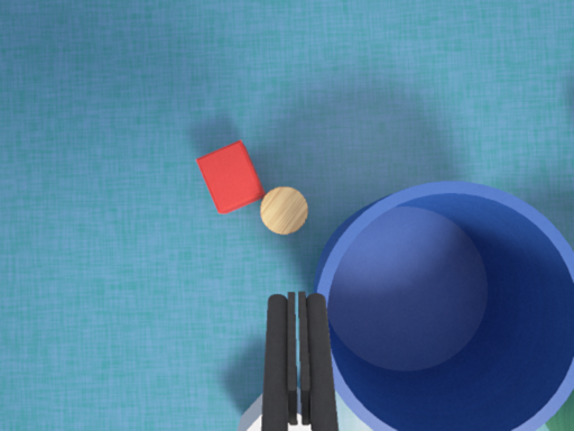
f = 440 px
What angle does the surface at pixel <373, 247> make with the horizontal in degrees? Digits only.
0
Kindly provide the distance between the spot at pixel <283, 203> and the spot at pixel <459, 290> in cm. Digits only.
11.3
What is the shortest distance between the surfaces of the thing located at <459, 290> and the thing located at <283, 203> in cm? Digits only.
1.5
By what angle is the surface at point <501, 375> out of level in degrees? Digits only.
88
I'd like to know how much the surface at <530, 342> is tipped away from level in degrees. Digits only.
89
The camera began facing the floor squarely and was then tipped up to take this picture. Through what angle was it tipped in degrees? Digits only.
2
